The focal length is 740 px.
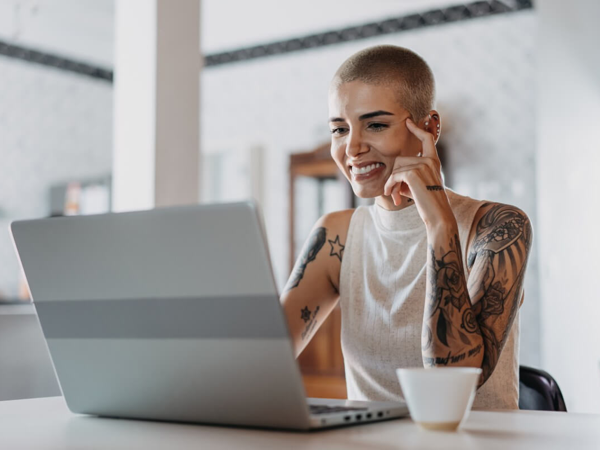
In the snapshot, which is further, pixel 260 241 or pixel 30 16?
pixel 30 16

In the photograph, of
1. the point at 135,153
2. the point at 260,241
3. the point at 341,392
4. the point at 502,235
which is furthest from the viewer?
the point at 341,392

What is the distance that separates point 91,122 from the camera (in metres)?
6.59

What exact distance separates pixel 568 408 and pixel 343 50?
3138 mm

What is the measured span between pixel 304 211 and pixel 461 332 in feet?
14.3

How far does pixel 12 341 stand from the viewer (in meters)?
3.99

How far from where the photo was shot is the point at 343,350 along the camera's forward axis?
1542 mm

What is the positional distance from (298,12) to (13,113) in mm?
2478

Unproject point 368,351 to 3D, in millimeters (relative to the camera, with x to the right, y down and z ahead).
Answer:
(132, 246, 1445)

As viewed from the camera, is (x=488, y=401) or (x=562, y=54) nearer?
(x=488, y=401)

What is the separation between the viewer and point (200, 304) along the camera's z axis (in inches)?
29.6

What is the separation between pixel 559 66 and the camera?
4242mm

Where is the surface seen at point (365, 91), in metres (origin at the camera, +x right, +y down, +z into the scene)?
(0.12, -0.25, 1.40)

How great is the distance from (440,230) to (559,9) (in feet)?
11.1

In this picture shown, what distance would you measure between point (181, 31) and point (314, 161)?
2750mm

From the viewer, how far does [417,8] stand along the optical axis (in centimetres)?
526

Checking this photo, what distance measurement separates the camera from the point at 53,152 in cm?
629

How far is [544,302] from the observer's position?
4581 millimetres

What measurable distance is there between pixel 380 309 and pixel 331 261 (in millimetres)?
183

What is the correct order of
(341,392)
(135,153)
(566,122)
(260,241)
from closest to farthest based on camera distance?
1. (260,241)
2. (135,153)
3. (566,122)
4. (341,392)

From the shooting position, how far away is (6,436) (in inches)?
30.6

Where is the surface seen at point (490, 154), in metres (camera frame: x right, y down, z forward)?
(1.28, -0.48, 5.01)

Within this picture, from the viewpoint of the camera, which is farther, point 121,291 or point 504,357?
point 504,357
